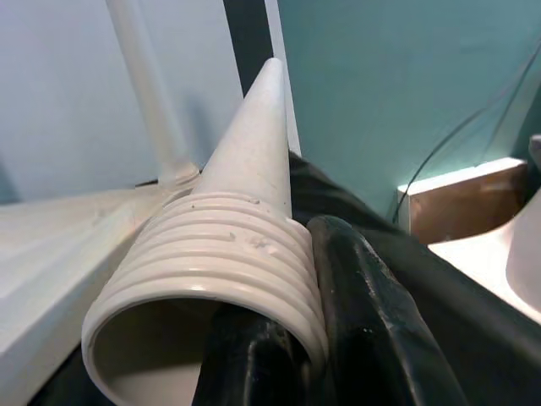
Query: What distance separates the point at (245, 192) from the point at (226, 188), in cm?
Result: About 0.5 centimeters.
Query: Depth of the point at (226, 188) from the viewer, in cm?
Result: About 9.1 centimeters.
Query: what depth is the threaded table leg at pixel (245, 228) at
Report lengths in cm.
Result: About 6.8 centimeters.
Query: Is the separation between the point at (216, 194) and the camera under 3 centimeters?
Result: No.
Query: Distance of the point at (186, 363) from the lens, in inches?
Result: About 3.1 inches.
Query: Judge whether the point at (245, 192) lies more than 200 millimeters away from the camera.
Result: No.
